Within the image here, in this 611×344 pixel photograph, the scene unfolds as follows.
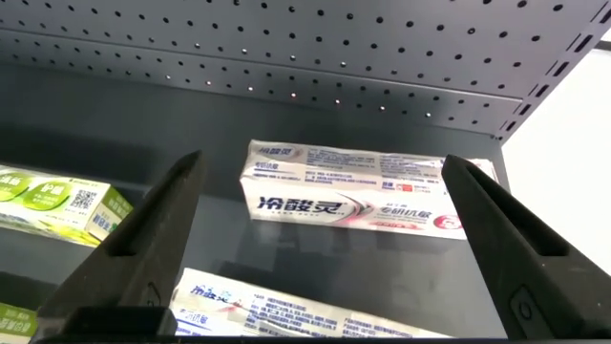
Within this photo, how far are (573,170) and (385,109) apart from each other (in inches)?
7.60

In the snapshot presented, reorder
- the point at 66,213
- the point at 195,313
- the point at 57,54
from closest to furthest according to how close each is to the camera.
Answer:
the point at 195,313 → the point at 66,213 → the point at 57,54

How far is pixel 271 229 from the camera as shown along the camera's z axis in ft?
0.86

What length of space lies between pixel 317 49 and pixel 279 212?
5.62 inches

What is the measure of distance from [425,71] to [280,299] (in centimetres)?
21.5

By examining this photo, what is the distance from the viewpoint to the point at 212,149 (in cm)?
30.5

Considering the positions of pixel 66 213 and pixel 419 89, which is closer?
pixel 66 213

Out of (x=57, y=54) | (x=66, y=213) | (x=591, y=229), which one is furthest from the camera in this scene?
(x=57, y=54)

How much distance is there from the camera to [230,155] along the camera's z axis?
0.30 meters

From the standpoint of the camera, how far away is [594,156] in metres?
0.31

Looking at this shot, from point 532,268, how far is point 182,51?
31.7 centimetres

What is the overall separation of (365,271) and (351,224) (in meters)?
0.04

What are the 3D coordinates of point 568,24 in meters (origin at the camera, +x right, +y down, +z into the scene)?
(0.182, -0.101, 0.211)

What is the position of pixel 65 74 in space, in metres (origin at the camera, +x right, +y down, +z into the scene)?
(-0.278, -0.115, 0.363)

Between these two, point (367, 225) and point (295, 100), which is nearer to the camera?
point (367, 225)

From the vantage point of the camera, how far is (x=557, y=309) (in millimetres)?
65

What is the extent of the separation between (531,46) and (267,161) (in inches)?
8.36

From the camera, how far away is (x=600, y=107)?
339 millimetres

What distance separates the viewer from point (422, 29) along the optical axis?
0.765ft

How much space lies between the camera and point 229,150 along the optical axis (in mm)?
304

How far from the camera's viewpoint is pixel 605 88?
1.156 feet

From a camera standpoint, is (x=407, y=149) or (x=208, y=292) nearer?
(x=208, y=292)

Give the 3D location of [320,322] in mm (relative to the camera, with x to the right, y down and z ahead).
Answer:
(10, 85, 175)
